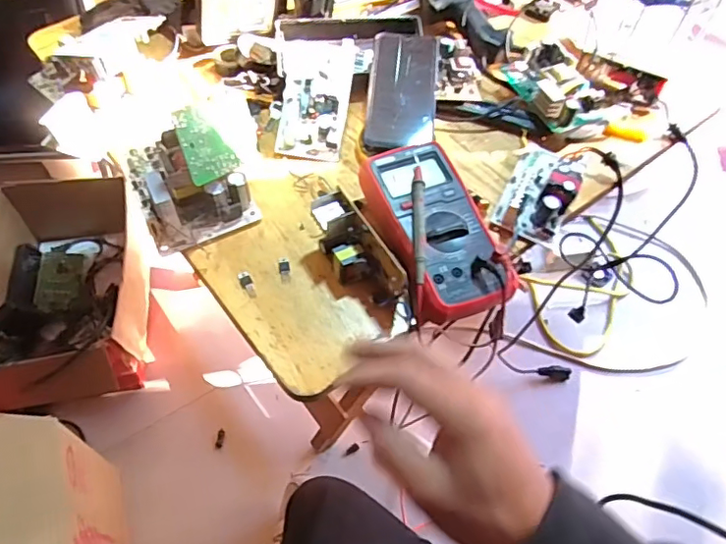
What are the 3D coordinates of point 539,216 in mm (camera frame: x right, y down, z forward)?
(179, -56, 566)

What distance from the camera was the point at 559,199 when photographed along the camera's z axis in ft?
1.800

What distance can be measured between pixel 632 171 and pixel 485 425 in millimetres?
449

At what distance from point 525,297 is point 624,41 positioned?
74.3 centimetres

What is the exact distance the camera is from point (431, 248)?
504 millimetres

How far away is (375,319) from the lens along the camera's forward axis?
1.674ft

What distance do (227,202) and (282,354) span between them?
172 mm

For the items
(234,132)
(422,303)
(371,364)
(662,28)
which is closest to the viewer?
(371,364)

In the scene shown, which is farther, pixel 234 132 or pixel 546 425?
pixel 546 425

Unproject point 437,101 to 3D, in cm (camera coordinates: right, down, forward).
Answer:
(8.7, -20.0, 64.8)

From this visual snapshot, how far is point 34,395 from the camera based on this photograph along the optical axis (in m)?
0.909

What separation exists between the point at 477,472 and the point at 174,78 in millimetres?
602

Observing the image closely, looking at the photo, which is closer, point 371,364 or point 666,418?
point 371,364

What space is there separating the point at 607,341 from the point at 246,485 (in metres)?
0.752

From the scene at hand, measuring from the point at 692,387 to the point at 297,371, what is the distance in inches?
35.86

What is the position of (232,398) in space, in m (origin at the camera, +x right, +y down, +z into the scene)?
(-0.240, 0.231, 0.998)

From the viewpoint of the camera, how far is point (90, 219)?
3.943 feet

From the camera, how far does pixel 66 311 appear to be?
103.4cm

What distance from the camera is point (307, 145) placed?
617 mm

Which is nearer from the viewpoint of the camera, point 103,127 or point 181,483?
point 103,127

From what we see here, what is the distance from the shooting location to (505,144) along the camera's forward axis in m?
0.639

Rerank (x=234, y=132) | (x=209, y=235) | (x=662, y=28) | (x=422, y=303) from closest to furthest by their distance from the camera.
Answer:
(x=422, y=303), (x=209, y=235), (x=234, y=132), (x=662, y=28)

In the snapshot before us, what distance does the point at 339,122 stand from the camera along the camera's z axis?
0.620m
